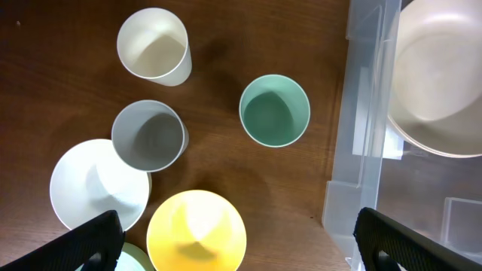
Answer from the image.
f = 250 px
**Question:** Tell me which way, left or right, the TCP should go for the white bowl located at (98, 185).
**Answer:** Looks like left.

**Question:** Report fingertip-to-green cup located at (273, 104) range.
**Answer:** 25.6 centimeters from the fingertips.

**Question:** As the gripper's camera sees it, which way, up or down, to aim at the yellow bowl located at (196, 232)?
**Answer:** Move the hand down.

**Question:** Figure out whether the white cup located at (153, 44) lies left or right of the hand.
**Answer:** For the white cup located at (153, 44), it's left.

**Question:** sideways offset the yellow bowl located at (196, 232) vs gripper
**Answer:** From here, 6.1 centimeters to the left.

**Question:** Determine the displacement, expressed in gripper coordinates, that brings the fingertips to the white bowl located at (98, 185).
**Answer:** It's 19.7 centimeters to the left, 13.6 centimeters down and 19.9 centimeters forward in the gripper's frame.

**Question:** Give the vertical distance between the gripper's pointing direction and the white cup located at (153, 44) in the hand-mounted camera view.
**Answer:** Nudge it 4.0 centimeters up.

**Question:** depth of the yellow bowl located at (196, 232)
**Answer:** I'd estimate 33.6 centimeters.

